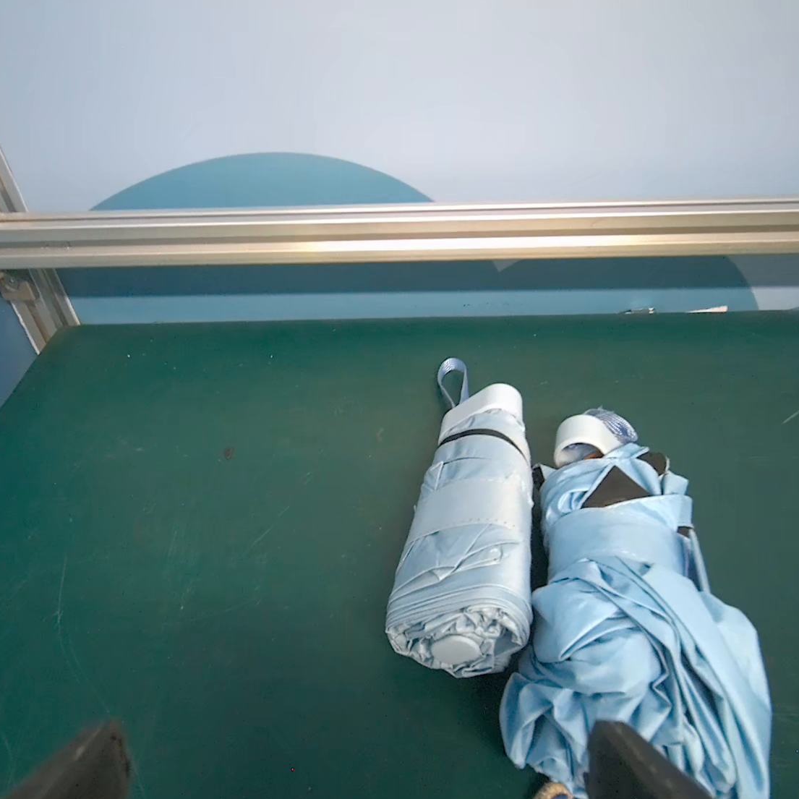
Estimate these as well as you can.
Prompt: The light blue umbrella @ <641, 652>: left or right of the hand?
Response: right

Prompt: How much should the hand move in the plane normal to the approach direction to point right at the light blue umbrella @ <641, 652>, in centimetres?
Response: right: 9.6, down: 4.0

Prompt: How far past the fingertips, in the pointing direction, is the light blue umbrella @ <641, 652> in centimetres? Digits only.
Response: 5.6

